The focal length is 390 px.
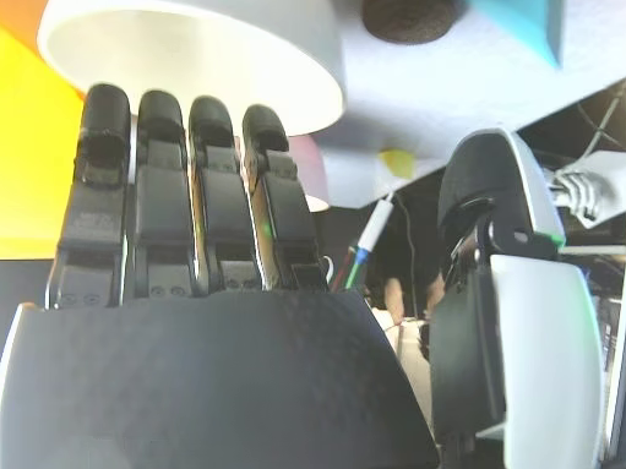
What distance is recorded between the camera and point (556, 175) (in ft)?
3.257

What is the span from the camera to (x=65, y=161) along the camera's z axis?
0.908ft

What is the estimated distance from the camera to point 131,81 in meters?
0.199

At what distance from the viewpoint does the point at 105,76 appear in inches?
7.29

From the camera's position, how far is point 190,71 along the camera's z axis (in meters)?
0.209

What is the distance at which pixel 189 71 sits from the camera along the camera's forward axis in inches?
8.23

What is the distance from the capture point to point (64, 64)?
158 millimetres

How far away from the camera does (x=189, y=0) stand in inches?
4.36

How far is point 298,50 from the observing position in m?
0.129
